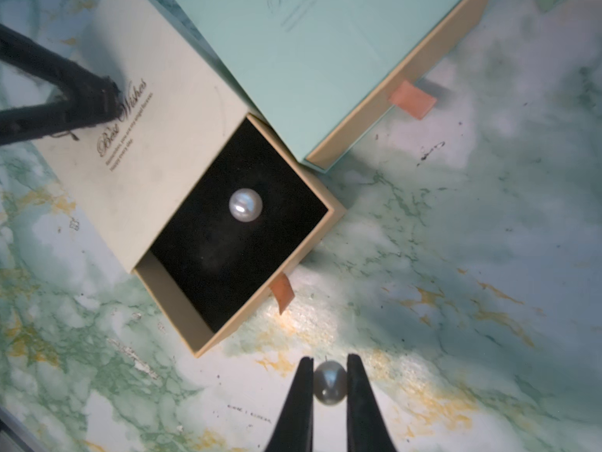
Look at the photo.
Input: Please report the distance between the lens and the cream drawer-style jewelry box at (143,157).
Output: approximately 122 millimetres
Input: What depth would a depth sensor at the camera report for the spot at (418,192)?
Output: approximately 117 millimetres
Input: Judging from the image, how far is the cream drawer-style jewelry box at (143,157) from the spot at (81,443)?
Output: approximately 206 millimetres
Input: Which lies at the greater depth: the spot at (34,118) or the spot at (252,331)?
Output: the spot at (252,331)
Input: When you look at this photo, can you tell me which of the two, the spot at (81,443) or the spot at (303,212), is positioned farther away from the camera that took it?
Output: the spot at (81,443)
